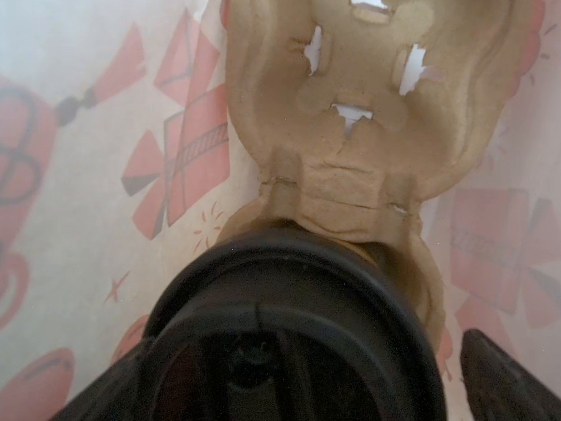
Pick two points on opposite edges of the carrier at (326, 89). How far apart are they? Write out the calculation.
Actual size ≈ 11.9 cm
Opposite edges: (225, 60), (491, 137)
Size in pixels = √((491 − 225)² + (137 − 60)²) = 277 px
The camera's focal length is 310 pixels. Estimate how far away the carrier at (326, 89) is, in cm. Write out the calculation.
Depth = focal length × actual size / size in pixels = 310 × 11.9 / 277 = 13.3 cm
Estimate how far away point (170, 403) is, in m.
0.085
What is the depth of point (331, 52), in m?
0.134
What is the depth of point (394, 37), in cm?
13.1
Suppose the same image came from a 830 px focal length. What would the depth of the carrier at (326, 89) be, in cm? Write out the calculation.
Depth = focal length × actual size / size in pixels = 830 × 11.9 / 277 = 35.7 cm
